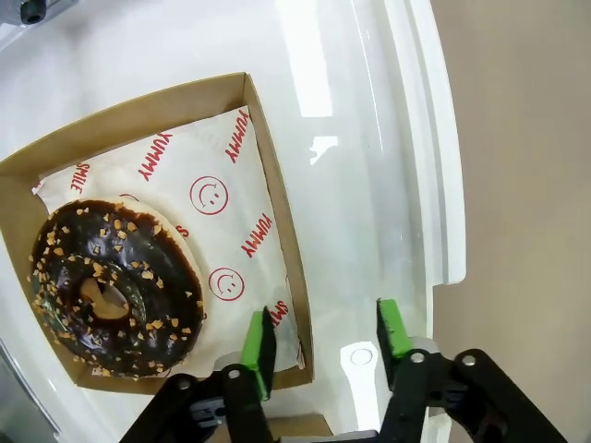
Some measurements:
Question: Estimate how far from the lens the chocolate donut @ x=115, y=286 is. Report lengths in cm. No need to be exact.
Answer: 13 centimeters

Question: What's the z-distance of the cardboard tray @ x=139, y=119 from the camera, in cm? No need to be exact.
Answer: 13 centimeters

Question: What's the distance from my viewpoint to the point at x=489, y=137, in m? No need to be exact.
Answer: 0.14 meters

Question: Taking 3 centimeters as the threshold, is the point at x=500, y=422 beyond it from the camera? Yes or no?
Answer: Yes

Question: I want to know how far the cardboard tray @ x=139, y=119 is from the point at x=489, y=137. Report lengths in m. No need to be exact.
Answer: 0.16 meters

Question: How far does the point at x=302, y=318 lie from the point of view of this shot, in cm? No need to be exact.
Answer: 15 centimeters

